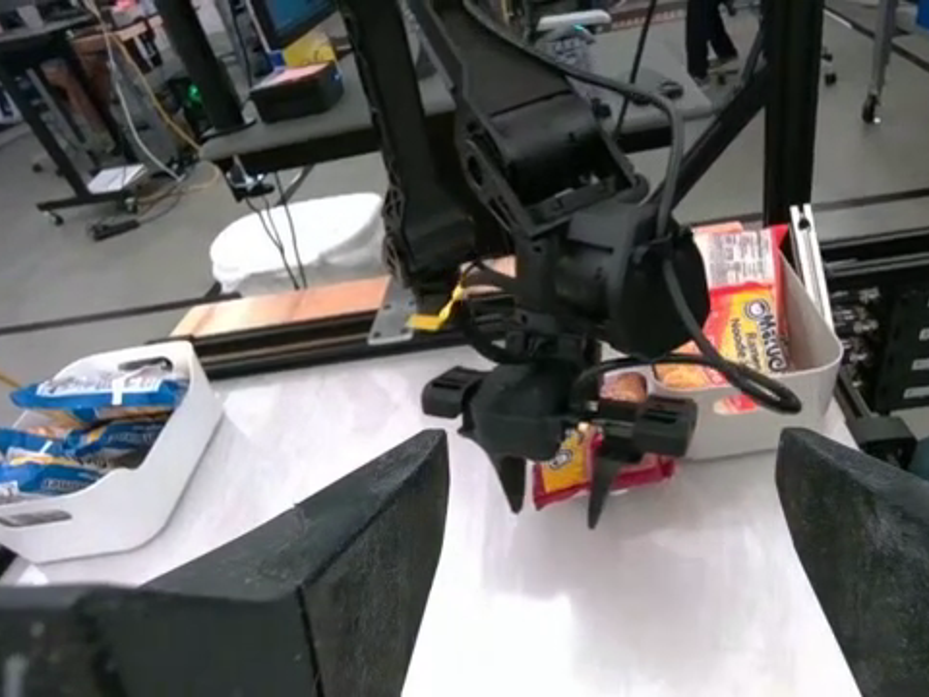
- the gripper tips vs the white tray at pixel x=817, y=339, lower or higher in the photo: lower
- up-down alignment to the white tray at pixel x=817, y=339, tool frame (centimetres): down by 10.3
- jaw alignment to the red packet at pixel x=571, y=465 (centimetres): left by 0.2, down by 17.8
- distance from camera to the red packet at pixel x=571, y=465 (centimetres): 45.9
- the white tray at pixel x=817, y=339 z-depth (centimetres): 49.4
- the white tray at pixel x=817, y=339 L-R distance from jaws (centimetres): right by 19.2
